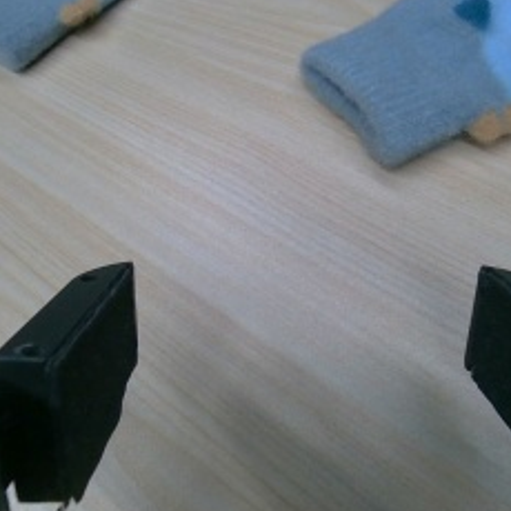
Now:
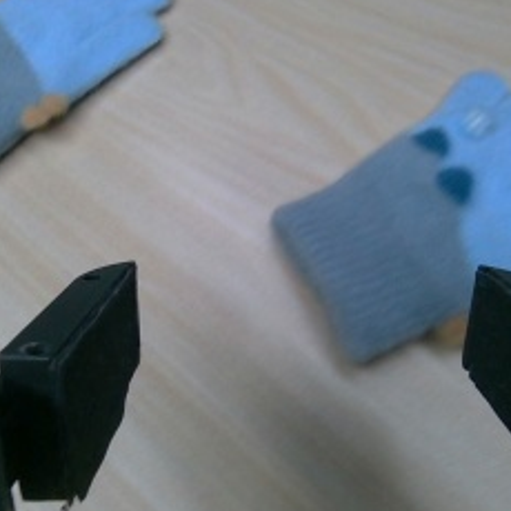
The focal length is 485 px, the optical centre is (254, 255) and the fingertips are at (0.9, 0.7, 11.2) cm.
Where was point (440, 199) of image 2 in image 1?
[460, 26]
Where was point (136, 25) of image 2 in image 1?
out of view
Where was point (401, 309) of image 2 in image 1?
[433, 107]
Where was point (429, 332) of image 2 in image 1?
[464, 130]
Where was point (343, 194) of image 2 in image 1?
[366, 31]
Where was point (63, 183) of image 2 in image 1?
[103, 69]
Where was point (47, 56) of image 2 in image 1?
out of view
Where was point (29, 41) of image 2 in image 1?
out of view
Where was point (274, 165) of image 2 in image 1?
[297, 34]
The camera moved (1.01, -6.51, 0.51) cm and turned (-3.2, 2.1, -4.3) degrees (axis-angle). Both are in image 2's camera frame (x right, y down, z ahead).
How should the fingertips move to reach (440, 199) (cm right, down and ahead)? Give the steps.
In image 1: (460, 26)
Lens distortion: small
With the camera's turn undone = (460, 26) rotated by (3.2, -2.1, 4.3) degrees = (462, 12)
Parallax in y = 12 - 199 = -187 px
Pixels from centre = 12 - 255 = -243 px
Depth = (focal length * move down - pixels from centre * move ahead) / parallax = (485 * (-6.51) - (-243) * 0.51) / (-187) = (-3157.35 - (-123.93)) / (-187) = -3033.42 / (-187) = 16.2 cm
Right of the camera = (x - centre x) * depth / focal length = (440 - 254) * 16.2 / 485 = 6.2 cm
Down from the camera = (y - centre y) * depth / focal length = (199 - 255) * 16.2 / 485 = -1.9 cm
From the fingertips = (right, down, depth) - fingertips = (6.2, -1.9, 16.2) - (0.9, 0.7, 11.2) = (5.3, -2.6, 5.0) cm
Would the fingertips close on that exact spot? no
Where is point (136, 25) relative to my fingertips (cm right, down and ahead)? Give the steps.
In image 1: out of view, so can't triangulate
Depth: about 21.7 cm
Right of the camera = (x - centre x) * depth / focal length = (136 - 254) * 21.7 / 485 = -5.3 cm
Down from the camera = (y - centre y) * depth / focal length = (25 - 255) * 21.7 / 485 = -10.3 cm
From the fingertips = (right, down, depth) - fingertips = (-5.3, -10.3, 21.7) - (0.9, 0.7, 11.2) = (-6.2, -11.0, 10.5) cm
Would the fingertips close on that exact spot? no
